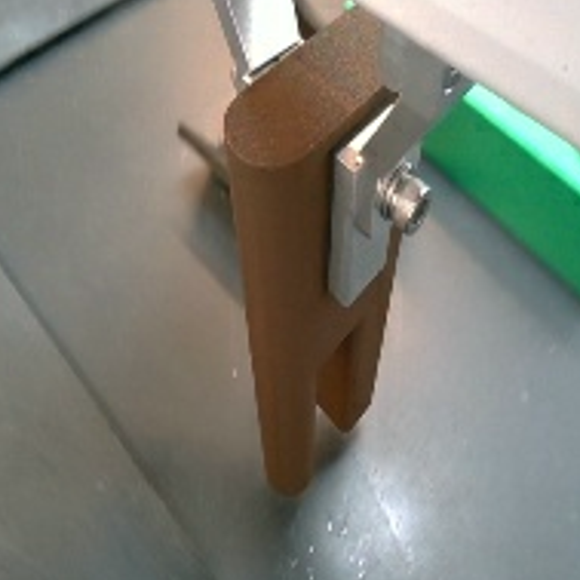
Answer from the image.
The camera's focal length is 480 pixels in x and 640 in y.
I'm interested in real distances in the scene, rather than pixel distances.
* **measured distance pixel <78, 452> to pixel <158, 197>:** 0.155 m
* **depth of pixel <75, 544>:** 0.186 m
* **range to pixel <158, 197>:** 0.335 m
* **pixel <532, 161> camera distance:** 0.291 m
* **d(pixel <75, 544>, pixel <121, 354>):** 0.105 m
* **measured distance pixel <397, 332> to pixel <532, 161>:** 0.114 m
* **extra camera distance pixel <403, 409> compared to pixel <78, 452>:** 0.043 m
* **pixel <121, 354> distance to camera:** 0.278 m
